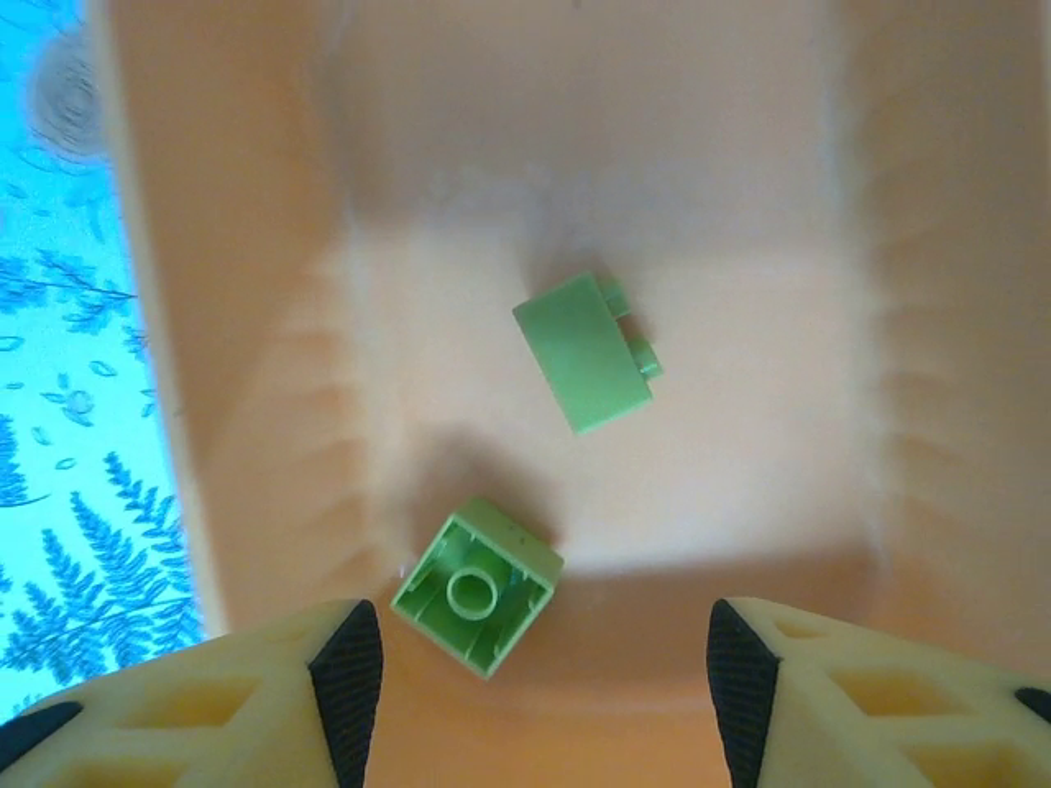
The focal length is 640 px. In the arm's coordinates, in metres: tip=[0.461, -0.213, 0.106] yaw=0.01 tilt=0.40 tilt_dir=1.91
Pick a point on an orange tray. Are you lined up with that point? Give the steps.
Orange tray: at (248, 329)
Going straight down, the gripper lands at: (582, 496)
Offset right in the picture: about -0.069 m
Offset up in the picture: about 0.046 m
Picture right, in the arm's axes = (cos(yaw), sin(yaw)) = (cos(0.01), sin(0.01)) = (1.000, 0.010)
Picture up, in the arm's axes = (-sin(yaw), cos(yaw)) = (-0.010, 1.000)
Move = offset right * picture right + offset up * picture up = -0.069 * (1.000, 0.010) + 0.046 * (-0.010, 1.000) = (-0.069, 0.045) m
New position = tip + move = (0.461, -0.213) + (-0.069, 0.045) = (0.392, -0.168) m
Length of the move = sqrt((-0.069)^2 + 0.045^2) = 0.082 m
Lined up (within 0.02 m)? 0.082 >= 0.02, so no
